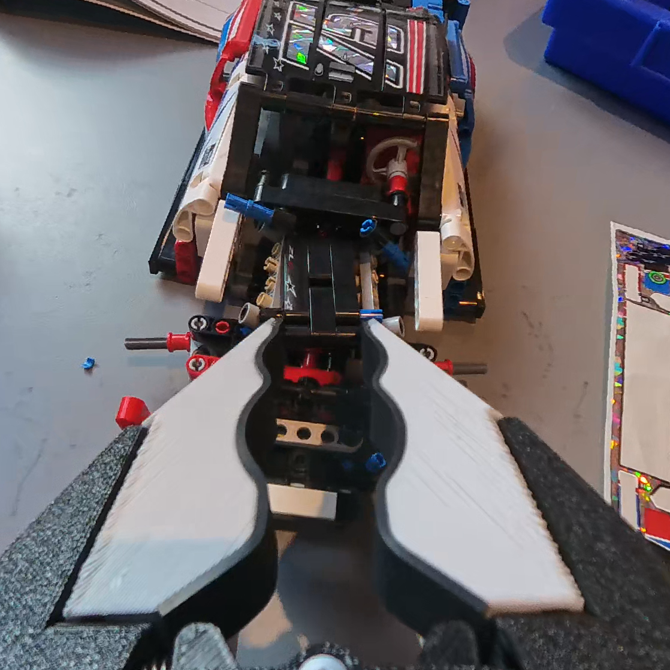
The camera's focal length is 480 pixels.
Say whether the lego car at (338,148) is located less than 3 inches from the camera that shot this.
No

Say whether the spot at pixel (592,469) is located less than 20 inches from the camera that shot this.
Yes

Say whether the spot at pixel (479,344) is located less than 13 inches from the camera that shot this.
Yes

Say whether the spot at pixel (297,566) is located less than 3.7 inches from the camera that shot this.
No

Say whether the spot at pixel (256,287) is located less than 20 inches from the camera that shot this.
Yes

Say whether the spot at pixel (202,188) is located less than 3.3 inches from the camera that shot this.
No

